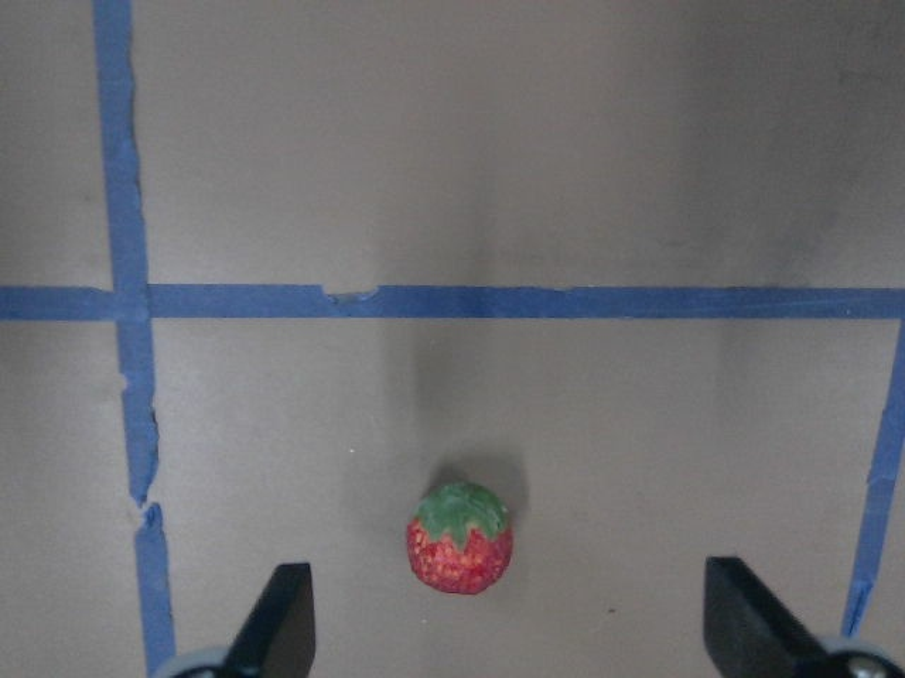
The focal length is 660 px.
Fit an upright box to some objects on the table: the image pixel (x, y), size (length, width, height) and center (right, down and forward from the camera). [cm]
red strawberry: [460, 538], [3.0, 2.6, 3.0], [0.1, 5.6, 19.9] cm

